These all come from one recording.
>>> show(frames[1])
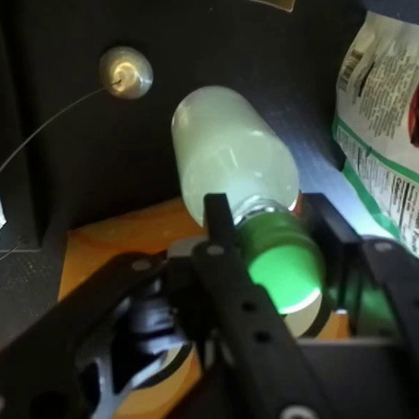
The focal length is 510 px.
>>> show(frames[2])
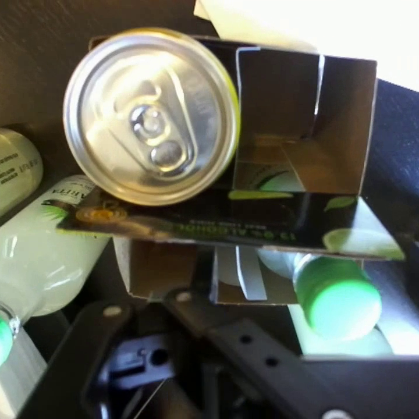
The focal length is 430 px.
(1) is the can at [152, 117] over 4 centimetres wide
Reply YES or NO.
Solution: YES
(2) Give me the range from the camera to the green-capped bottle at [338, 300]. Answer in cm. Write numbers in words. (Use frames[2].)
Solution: fourteen centimetres
